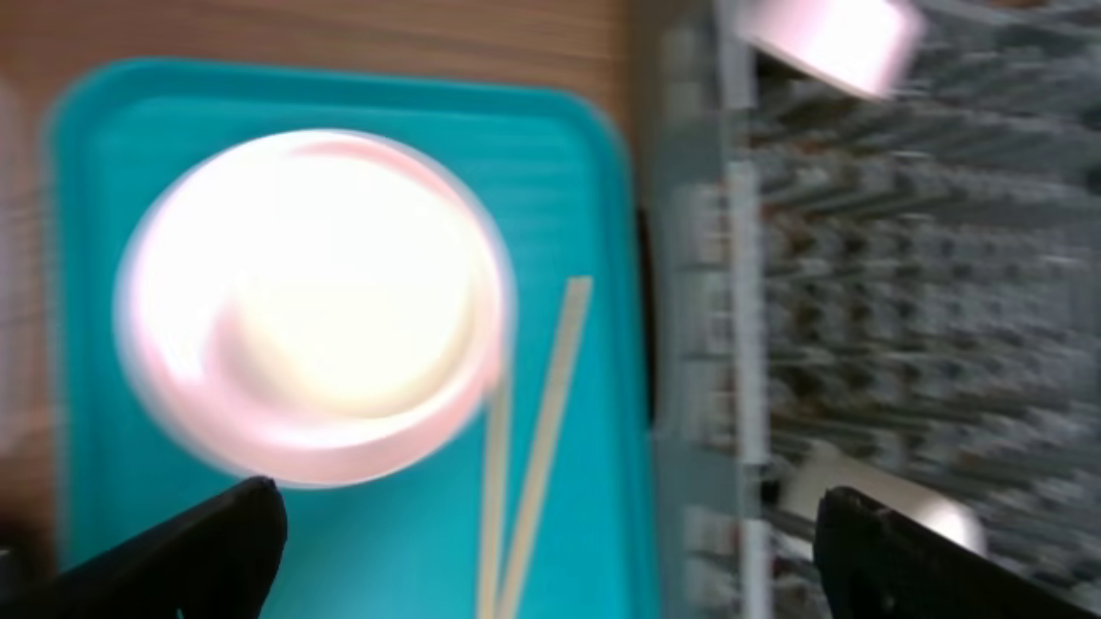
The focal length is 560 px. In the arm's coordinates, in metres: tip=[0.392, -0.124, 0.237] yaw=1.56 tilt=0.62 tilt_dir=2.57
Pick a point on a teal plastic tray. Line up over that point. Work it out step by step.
Teal plastic tray: at (381, 557)
Going straight down, the gripper lands at: (400, 393)
Gap right in the picture ≈ -0.009 m
Gap up in the picture ≈ -0.093 m
Picture right, in the arm's axes = (cos(yaw), sin(yaw)) = (cos(1.56), sin(1.56)) = (0.011, 1.000)
Picture up, in the arm's axes = (-sin(yaw), cos(yaw)) = (-1.000, 0.011)
Move = gap right × picture right + gap up × picture up = -0.009 × (0.011, 1.000) + (-0.093) × (-1.000, 0.011) = (0.093, -0.010) m
New position = tip + move = (0.392, -0.124) + (0.093, -0.010) = (0.485, -0.134) m
Length of the move = √(0.093² + (-0.010)²) = 0.094 m
Lined up already (within 0.02 m)? 0.094 ≥ 0.02, so no
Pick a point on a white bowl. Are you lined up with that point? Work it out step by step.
White bowl: at (315, 286)
Going straight down, the gripper lands at: (400, 393)
Gap right in the picture ≈ -0.047 m
Gap up in the picture ≈ 0.059 m
Picture right, in the arm's axes = (cos(yaw), sin(yaw)) = (cos(1.56), sin(1.56)) = (0.011, 1.000)
Picture up, in the arm's axes = (-sin(yaw), cos(yaw)) = (-1.000, 0.011)
Move = gap right × picture right + gap up × picture up = -0.047 × (0.011, 1.000) + 0.059 × (-1.000, 0.011) = (-0.060, -0.046) m
New position = tip + move = (0.392, -0.124) + (-0.060, -0.046) = (0.332, -0.170) m
Length of the move = √((-0.060)² + (-0.046)²) = 0.076 m
Lined up (within 0.02 m)? 0.076 ≥ 0.02, so no
